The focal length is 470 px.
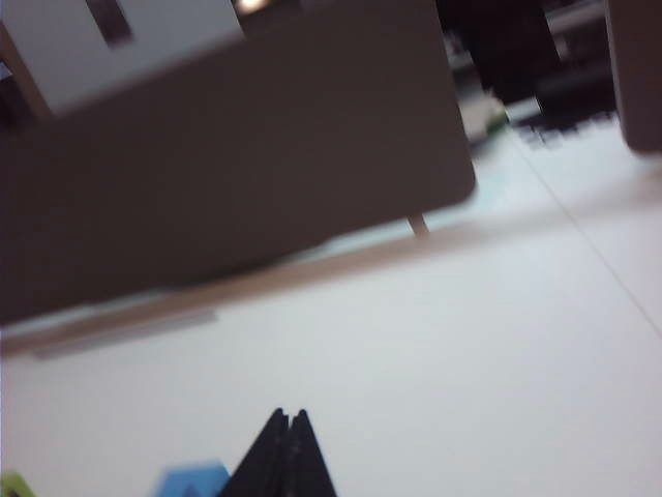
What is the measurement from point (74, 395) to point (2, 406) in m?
0.14

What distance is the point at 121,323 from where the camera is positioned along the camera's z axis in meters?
0.83

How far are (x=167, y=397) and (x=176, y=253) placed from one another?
32.9cm

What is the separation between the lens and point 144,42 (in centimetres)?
211.6

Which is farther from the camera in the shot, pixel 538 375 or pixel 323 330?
pixel 323 330

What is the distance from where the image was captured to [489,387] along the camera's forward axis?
15.46 inches

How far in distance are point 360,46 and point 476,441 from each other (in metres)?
0.50

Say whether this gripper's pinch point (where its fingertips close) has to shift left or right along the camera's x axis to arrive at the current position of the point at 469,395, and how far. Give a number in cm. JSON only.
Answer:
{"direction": "right", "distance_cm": 11.9}

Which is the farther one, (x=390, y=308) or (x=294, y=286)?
(x=294, y=286)

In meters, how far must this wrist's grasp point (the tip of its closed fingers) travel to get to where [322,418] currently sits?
0.35

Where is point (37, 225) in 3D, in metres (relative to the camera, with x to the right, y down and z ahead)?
(-0.535, -0.039, 0.846)

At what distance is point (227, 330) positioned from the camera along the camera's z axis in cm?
66.1

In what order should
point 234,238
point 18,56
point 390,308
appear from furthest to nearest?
point 18,56
point 234,238
point 390,308

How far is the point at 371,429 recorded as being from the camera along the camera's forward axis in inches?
15.57

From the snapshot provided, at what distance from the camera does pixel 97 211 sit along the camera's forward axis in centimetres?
81.2

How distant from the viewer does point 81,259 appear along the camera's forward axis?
0.87m

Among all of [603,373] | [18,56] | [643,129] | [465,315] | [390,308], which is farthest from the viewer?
[18,56]

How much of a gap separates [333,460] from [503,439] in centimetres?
13.2

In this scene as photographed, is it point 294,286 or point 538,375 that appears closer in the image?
point 538,375

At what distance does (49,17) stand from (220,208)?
197.3 cm

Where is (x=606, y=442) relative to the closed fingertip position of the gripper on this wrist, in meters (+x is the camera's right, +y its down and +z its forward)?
(0.188, 0.092, 0.217)

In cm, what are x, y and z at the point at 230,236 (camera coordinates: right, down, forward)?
(-18.0, -1.8, 79.4)

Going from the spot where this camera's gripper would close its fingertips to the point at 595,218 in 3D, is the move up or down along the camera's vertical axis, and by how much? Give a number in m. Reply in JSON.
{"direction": "up", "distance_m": 0.072}

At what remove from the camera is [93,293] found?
0.90 m

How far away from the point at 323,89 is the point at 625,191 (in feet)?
1.42

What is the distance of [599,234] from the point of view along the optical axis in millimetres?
556

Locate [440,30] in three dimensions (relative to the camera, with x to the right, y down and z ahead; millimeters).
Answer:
(132, -277, 605)
